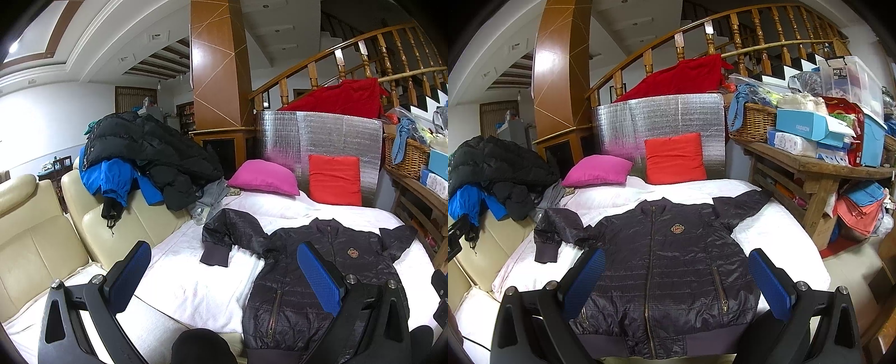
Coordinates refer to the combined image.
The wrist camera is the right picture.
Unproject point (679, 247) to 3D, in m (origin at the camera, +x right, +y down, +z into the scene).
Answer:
(0.015, 0.162, 0.529)

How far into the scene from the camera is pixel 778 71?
3.560 ft

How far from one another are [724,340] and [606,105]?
1491 millimetres

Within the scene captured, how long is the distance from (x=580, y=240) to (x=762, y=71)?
1.84 m

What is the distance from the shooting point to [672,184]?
1.06 metres

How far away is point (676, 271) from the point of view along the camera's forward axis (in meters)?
0.44

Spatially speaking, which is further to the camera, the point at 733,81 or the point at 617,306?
the point at 733,81

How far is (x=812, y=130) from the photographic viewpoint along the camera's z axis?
46.8 centimetres

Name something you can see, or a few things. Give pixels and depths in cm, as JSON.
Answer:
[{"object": "cluttered wooden table", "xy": [812, 168], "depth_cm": 51.0}, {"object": "dark quilted jacket", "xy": [669, 269], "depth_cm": 44.8}, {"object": "white bed cover", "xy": [778, 221], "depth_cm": 62.4}]

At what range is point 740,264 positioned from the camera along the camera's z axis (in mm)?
428

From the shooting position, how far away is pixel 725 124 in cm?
120.6

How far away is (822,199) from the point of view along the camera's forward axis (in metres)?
0.61

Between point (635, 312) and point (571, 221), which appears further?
point (571, 221)

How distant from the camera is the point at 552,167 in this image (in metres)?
0.95

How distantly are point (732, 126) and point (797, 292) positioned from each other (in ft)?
3.15

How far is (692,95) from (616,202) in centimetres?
93.7

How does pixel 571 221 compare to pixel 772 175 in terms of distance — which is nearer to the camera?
pixel 571 221

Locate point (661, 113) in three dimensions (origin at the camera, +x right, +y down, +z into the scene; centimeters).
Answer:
(-10.5, -63.5, 119.9)
